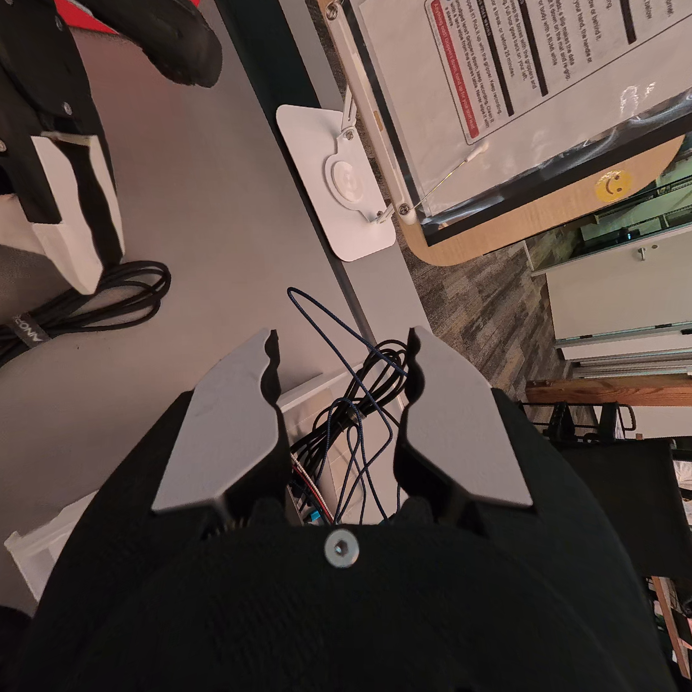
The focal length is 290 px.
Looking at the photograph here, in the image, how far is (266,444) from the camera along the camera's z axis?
0.239 feet

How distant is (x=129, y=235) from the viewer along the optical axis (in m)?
0.27

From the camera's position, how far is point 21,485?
0.20 meters

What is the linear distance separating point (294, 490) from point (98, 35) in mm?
485

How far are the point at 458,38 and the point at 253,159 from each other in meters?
0.24

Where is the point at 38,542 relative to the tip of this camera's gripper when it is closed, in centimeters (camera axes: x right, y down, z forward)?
(-16.0, 11.1, 0.7)

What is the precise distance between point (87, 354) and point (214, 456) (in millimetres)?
243

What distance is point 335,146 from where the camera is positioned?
45.4 centimetres

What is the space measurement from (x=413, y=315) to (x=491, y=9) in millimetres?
369

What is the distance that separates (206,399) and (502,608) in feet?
0.27

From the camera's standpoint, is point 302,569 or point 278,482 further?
point 278,482

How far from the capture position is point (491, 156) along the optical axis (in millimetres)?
282

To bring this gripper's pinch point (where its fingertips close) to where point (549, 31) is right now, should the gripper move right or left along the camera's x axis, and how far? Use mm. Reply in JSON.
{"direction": "right", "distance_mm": 168}

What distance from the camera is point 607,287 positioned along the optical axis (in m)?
3.20

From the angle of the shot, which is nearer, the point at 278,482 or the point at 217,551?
the point at 217,551

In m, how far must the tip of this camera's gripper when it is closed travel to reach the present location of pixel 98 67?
0.36

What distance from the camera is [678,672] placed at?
2.22 m

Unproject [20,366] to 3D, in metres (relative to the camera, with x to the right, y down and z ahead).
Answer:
(-0.236, 0.015, 0.211)

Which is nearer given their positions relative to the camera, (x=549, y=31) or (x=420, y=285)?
(x=549, y=31)

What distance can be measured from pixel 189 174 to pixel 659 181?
258.40 inches

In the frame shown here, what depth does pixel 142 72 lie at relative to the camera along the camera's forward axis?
29.0cm

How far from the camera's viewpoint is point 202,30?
14.1 centimetres

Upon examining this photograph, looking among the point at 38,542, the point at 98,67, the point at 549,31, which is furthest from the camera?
the point at 98,67

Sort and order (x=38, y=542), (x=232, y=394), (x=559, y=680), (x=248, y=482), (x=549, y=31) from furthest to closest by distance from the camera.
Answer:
(x=549, y=31) → (x=38, y=542) → (x=232, y=394) → (x=248, y=482) → (x=559, y=680)

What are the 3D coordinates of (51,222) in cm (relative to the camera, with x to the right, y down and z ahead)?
(-16.1, -6.7, 15.8)

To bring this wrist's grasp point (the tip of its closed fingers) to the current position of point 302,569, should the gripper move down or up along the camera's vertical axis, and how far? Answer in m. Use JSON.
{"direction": "down", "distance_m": 0.044}

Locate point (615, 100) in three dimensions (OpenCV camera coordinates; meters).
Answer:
(0.220, -0.201, 0.237)
